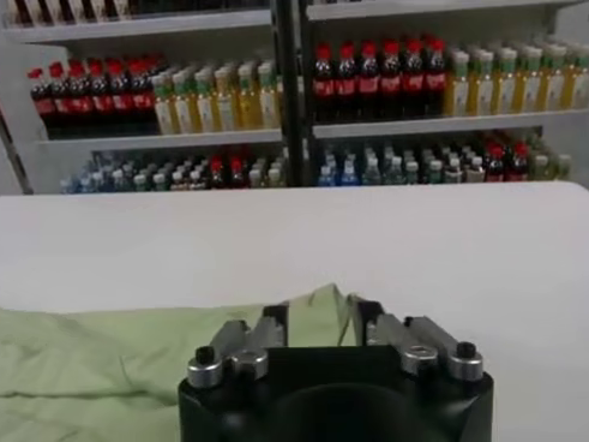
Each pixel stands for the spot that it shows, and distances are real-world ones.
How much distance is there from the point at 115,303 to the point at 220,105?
1.043 meters

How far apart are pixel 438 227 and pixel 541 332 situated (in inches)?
7.76

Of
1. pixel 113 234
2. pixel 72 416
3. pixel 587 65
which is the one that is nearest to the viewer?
pixel 72 416

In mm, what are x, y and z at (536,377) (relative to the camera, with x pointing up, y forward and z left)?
(-122, 298, -189)

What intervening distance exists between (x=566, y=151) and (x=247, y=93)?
1185mm

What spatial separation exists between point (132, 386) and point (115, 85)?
129.5cm

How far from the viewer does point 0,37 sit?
133.8cm

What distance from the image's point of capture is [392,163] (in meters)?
1.361

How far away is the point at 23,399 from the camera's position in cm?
33.0

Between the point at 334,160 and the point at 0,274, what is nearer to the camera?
the point at 0,274

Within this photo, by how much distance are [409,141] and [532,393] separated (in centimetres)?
135.4

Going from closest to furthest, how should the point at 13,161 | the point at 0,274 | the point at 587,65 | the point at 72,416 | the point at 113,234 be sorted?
the point at 72,416 → the point at 0,274 → the point at 113,234 → the point at 587,65 → the point at 13,161

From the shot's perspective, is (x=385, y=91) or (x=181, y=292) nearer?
(x=181, y=292)

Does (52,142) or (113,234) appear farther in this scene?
(52,142)

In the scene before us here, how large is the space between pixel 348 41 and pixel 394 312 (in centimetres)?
117.7

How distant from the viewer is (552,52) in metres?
1.191

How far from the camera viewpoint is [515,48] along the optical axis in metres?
1.268

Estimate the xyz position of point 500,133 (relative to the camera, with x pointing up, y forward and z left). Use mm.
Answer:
(324, 1443, -769)

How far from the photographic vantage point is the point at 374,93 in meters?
1.298

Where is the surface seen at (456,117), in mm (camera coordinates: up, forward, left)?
(341, 1283, -533)

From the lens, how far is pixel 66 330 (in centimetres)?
38.7

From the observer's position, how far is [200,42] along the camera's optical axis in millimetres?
1557

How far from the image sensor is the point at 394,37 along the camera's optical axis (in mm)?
1463
